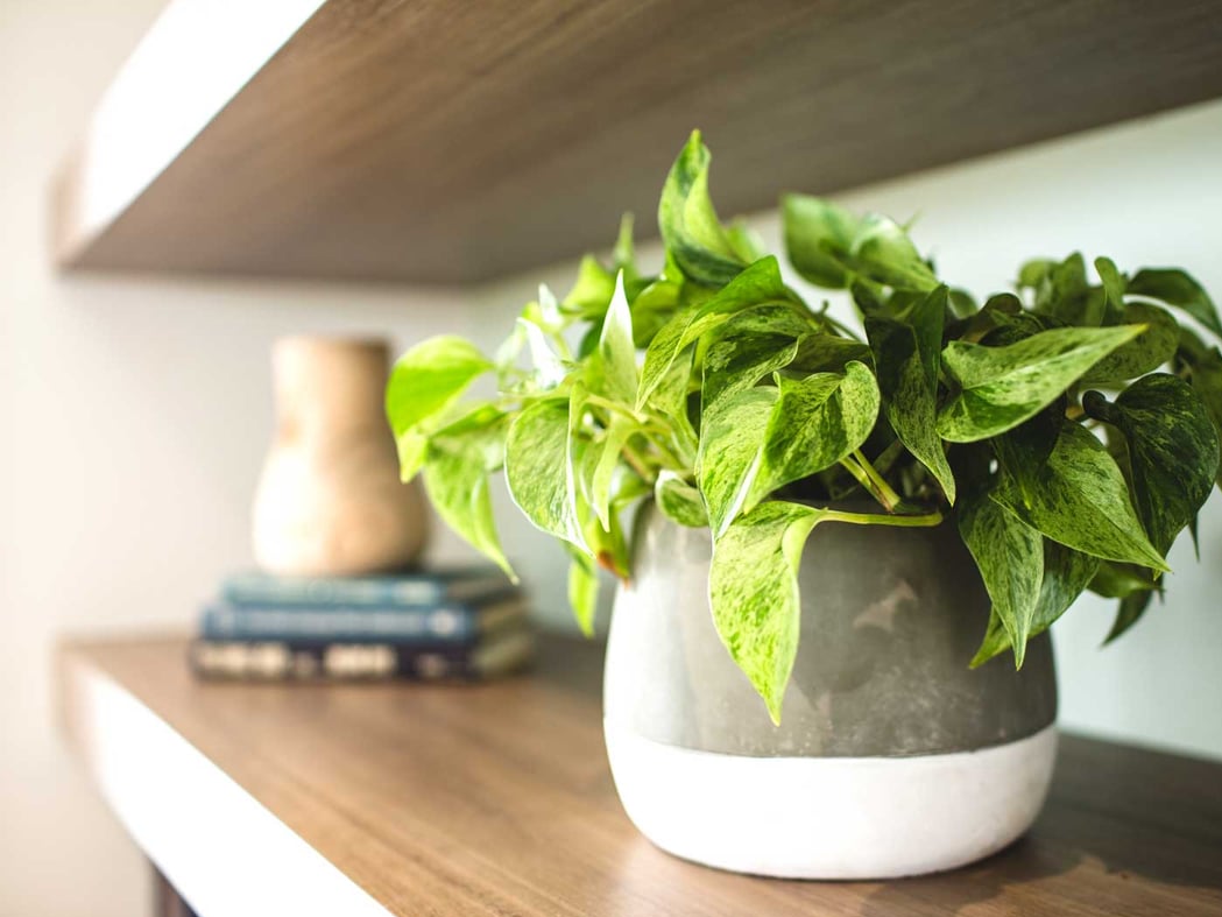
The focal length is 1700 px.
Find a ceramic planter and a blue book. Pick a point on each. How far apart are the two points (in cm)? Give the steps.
Ceramic planter: at (843, 714), depth ≈ 63.2 cm
Blue book: at (362, 623), depth ≈ 105.8 cm
Difference in the image plane ≈ 26.2 cm
Depth difference = 105.8 − 63.2 = 42.6 cm
Distance = √(difference in the image plane² + depth difference²) = √(26.2² + 42.6²) = 50.0 cm
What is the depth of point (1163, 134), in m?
0.83
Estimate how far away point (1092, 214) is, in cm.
85.8
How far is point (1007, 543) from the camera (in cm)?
60.3
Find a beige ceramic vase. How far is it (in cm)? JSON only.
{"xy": [334, 466], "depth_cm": 109.3}
